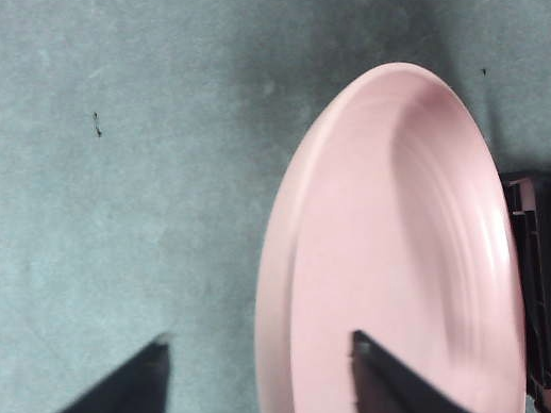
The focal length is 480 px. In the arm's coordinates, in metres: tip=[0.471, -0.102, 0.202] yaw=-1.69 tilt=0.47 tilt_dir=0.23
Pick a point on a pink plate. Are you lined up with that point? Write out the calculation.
Pink plate: at (388, 242)
Going straight down, the gripper lands at: (266, 347)
Offset right in the picture ≈ 0.040 m
Offset up in the picture ≈ 0.033 m
Picture right, in the arm's axes = (cos(yaw), sin(yaw)) = (cos(-1.69), sin(-1.69)) = (-0.119, -0.993)
Picture up, in the arm's axes = (-sin(yaw), cos(yaw)) = (0.993, -0.119)
Move = offset right × picture right + offset up × picture up = 0.040 × (-0.119, -0.993) + 0.033 × (0.993, -0.119) = (0.028, -0.044) m
Goal = tip + move = (0.471, -0.102) + (0.028, -0.044) = (0.499, -0.146) m
Length of the move = √(0.028² + (-0.044)²) = 0.052 m
Lined up (within 0.02 m)? 0.052 ≥ 0.02, so no
